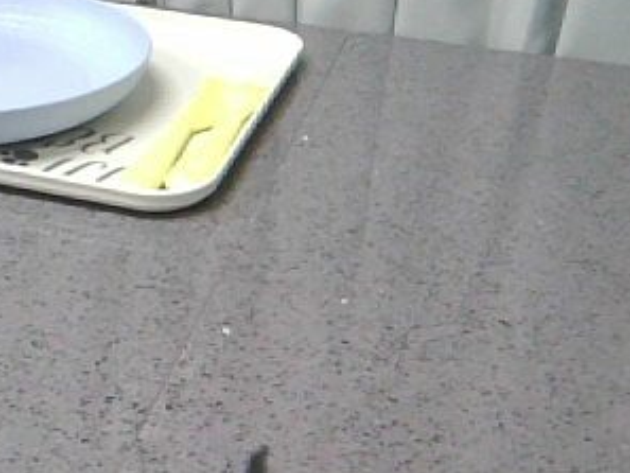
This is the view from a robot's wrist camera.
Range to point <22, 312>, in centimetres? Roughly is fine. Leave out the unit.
41
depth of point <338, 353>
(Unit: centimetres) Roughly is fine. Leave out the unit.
41
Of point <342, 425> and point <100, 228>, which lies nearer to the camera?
point <342, 425>
